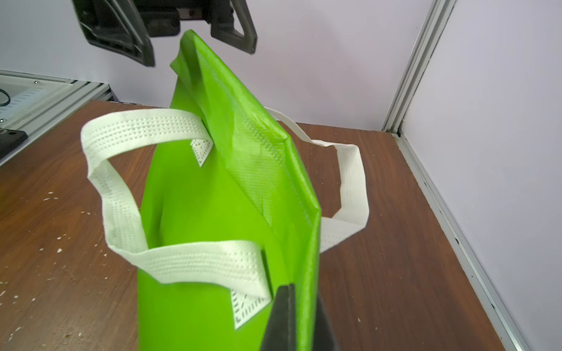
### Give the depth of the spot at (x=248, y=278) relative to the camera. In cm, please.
11.4

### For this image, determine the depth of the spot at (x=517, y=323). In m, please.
0.293

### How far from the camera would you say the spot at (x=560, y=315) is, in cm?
25.5

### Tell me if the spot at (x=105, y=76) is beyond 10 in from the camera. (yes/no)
Yes

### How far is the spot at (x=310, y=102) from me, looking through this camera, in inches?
23.6

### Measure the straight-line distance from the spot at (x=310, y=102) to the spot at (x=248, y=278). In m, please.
0.541

